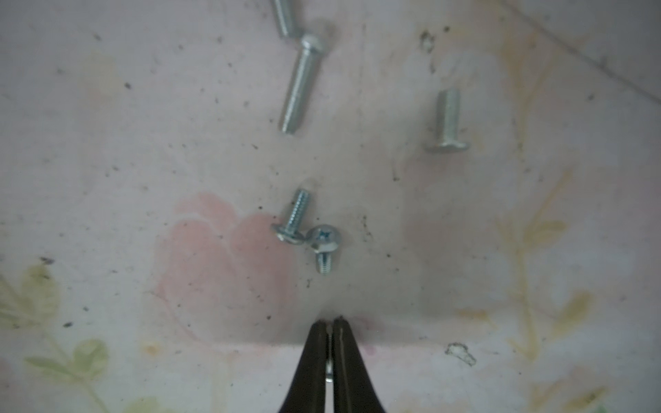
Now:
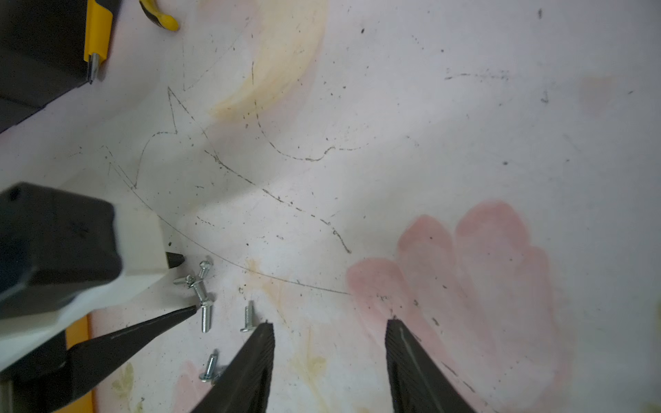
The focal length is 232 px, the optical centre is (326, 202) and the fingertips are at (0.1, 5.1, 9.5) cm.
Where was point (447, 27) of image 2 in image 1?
out of view
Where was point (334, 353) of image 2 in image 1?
[586, 221]
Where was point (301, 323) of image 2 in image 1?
[553, 157]
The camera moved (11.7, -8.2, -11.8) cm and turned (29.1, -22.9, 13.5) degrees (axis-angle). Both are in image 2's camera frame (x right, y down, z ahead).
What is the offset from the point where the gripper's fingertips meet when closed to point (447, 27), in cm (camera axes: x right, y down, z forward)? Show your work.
In image 1: out of view, so can't triangulate
Depth by eye ~ 14.3 cm
Right of the camera ~ 7.4 cm
Down from the camera ~ -10.1 cm
From the fingertips = (right, down, depth) - fingertips = (7.4, -10.1, 14.3) - (0.1, 5.1, 9.5) = (7.3, -15.2, 4.8) cm
Between the fingers? no
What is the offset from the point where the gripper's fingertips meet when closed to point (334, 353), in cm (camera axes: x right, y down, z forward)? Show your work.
In image 1: (586, 221)
Lens distortion: small
Corrected for the turn = (586, 221) rotated by (-29.1, 22.9, -13.5) degrees = (1145, 282)
Parallax in x = 1145 - 334 = 811 px
Pixels from centre = 1145 - 326 = 819 px
Depth = (focal length * move right - pixels from centre * move ahead) / parallax = (232 * 11.7 - 819 * (-11.8)) / 811 = (2714.4 - (-9664.2)) / 811 = 12378.6 / 811 = 15.3 cm
Right of the camera ~ 0.5 cm
Down from the camera ~ 9.3 cm
From the fingertips = (right, down, depth) - fingertips = (0.5, 9.3, 15.3) - (0.1, 5.1, 9.5) = (0.4, 4.2, 5.8) cm
Between the fingers? no
